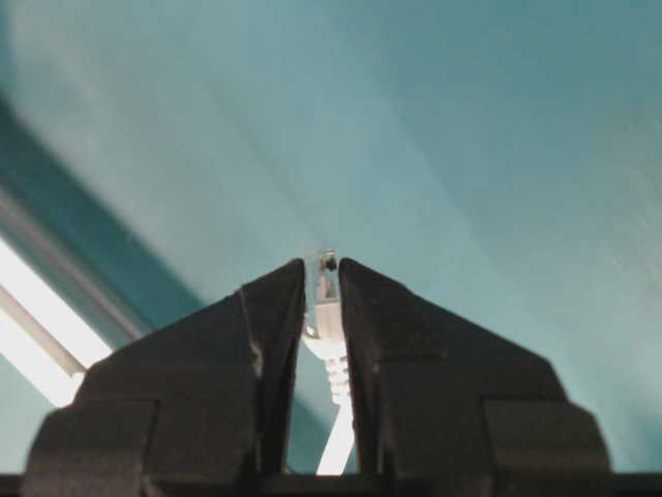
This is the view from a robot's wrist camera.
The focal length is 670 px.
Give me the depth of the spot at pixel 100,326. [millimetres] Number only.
223
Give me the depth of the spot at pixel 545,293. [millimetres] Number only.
230
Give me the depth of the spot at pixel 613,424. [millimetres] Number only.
237
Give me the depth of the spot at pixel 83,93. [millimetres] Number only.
231
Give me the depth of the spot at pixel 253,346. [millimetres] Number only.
92
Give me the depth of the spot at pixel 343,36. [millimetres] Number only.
219
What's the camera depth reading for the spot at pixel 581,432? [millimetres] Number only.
74
